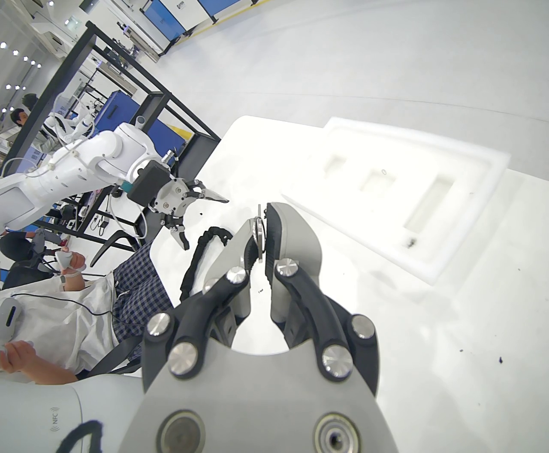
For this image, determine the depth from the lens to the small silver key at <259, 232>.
Roughly 11.2cm from the viewpoint.
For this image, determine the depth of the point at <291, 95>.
Roughly 156.2cm from the viewpoint.
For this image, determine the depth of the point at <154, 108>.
Roughly 90.8cm from the viewpoint.
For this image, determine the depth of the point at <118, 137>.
Roughly 38.1cm from the viewpoint.
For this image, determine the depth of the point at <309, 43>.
Roughly 170.8cm from the viewpoint.
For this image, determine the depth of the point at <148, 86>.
Roughly 369.7cm from the viewpoint.
